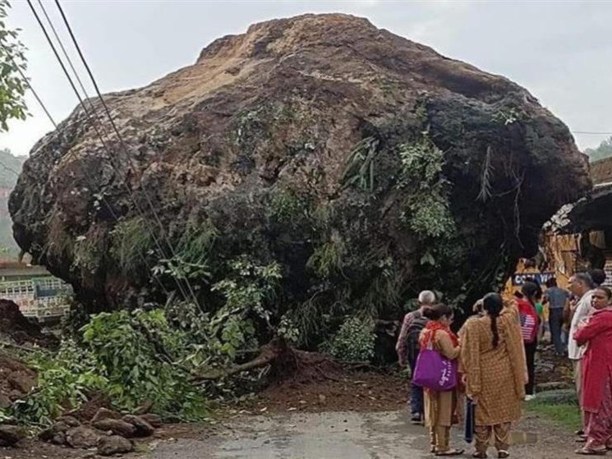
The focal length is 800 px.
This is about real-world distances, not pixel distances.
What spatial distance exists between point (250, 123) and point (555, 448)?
8.21m

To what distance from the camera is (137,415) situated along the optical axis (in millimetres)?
8761

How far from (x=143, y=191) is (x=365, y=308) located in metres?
4.36

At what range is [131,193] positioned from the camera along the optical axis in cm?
1405

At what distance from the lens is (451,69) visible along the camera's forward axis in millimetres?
15359

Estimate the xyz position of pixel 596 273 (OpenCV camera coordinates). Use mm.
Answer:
(2807, 428, 7773)

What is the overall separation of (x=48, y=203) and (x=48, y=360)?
6.14m

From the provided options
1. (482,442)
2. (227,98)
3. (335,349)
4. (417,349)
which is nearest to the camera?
(482,442)

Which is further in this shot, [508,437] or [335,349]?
[335,349]

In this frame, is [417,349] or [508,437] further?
[417,349]

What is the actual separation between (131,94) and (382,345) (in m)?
8.33

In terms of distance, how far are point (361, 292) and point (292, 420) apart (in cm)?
381

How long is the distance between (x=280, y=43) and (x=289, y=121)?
3951 mm

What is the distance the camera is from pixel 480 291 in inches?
559

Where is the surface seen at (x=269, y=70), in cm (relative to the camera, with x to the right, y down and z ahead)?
(-70, -307, 1551)

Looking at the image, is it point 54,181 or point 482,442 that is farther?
point 54,181

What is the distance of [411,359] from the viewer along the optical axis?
29.4 feet

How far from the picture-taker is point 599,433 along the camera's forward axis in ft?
23.3

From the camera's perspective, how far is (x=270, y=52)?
56.2 feet

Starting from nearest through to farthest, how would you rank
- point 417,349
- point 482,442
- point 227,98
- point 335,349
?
point 482,442, point 417,349, point 335,349, point 227,98

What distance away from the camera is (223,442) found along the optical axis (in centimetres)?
828

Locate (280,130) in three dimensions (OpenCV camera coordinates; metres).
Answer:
(-0.44, -1.70, 13.78)

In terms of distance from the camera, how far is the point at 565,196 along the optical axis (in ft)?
44.7
